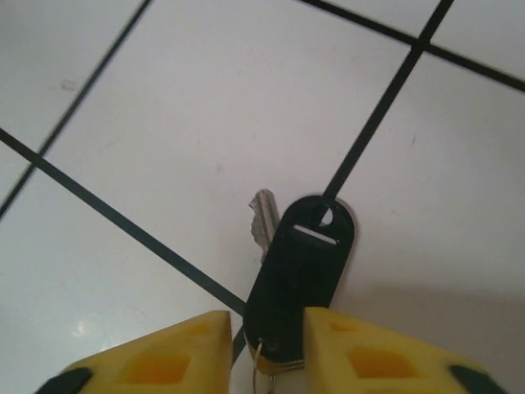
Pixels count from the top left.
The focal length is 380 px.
How far does the keys at (303, 267) sit to either side of the jaws in centimetres? No need to be exact. Don't use digits.
right one centimetre
I want to touch the silver blade at (262, 219). How should I move, in my own frame in centimetres? No need to be exact. Don't use digits.
left zero centimetres, up one centimetre, forward three centimetres
Depth reading at the keys at (303, 267) in centimetres? No need to be exact. Don't use digits.
eleven centimetres
